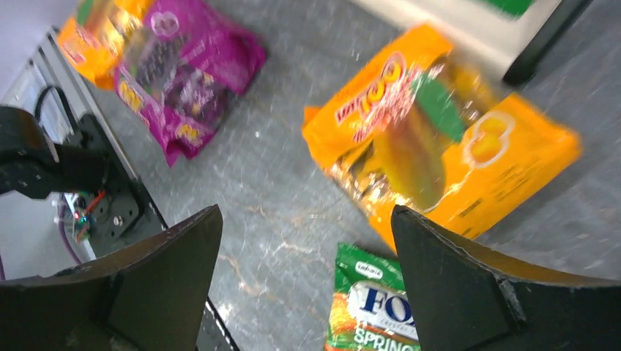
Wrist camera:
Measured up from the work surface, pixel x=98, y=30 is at 2.6 in.
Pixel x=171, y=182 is 0.0 in above the work surface.
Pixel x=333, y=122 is 2.0 in above the work surface.
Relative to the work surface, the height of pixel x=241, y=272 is 0.0 in.
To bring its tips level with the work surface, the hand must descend 6.0 in.
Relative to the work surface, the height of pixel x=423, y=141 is 2.7 in.
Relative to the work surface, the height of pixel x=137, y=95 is 2.6 in.
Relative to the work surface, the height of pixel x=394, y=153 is 2.5 in.
